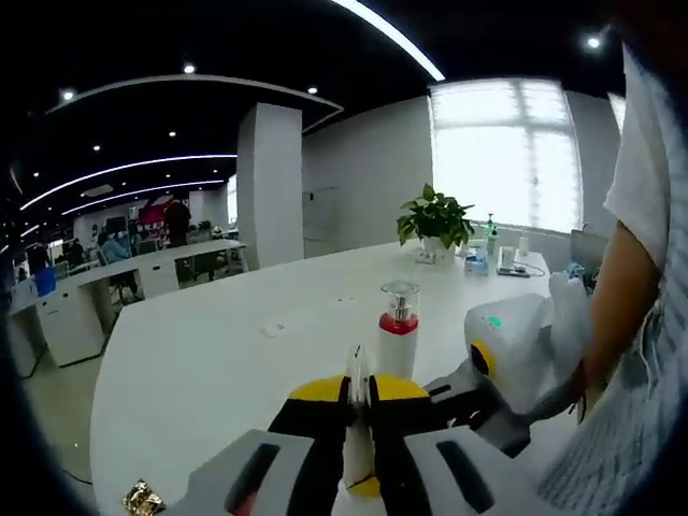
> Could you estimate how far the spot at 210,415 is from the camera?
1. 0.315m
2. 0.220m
2
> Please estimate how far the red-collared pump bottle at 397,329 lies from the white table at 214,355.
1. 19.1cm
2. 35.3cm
2
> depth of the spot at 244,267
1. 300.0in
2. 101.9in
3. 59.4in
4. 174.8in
2
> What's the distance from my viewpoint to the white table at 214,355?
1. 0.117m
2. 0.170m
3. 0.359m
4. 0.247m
3
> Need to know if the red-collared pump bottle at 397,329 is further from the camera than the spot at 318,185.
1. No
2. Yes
1
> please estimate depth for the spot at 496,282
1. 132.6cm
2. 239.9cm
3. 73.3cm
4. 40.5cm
3
